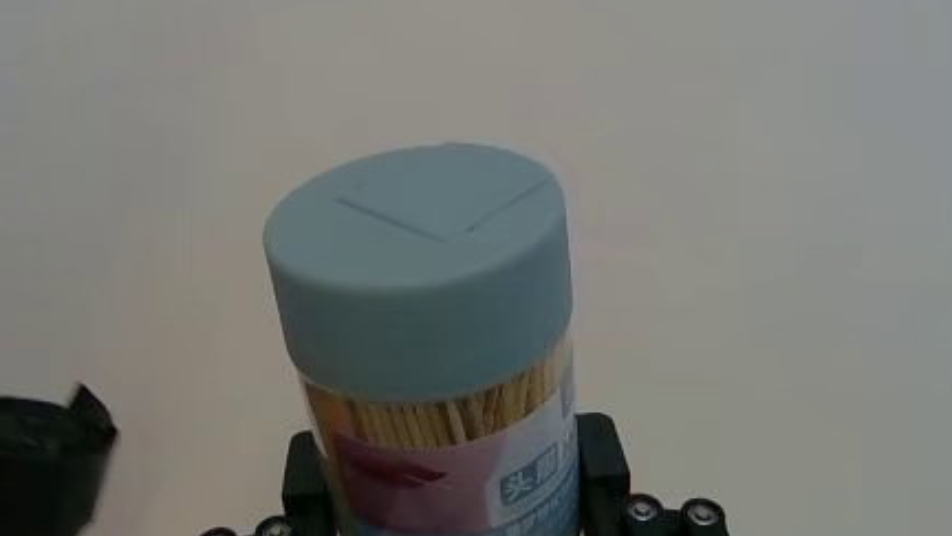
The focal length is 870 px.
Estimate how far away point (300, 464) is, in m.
0.146
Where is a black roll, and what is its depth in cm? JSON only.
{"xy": [20, 486], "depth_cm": 25.6}
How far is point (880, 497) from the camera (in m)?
0.365
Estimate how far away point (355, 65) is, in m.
0.373
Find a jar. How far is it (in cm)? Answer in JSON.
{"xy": [422, 261], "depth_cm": 11.3}
